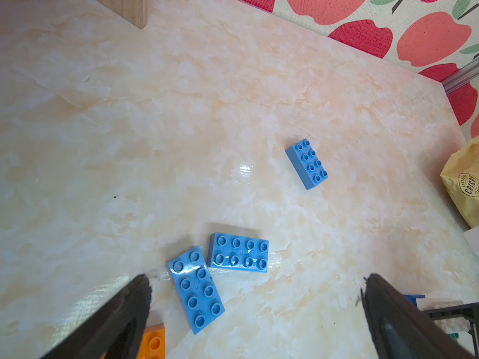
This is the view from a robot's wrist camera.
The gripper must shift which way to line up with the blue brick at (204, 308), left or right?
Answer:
Left.
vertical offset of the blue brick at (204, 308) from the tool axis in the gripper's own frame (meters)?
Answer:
0.125m down.
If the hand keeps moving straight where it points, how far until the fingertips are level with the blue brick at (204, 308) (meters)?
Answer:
0.065m.
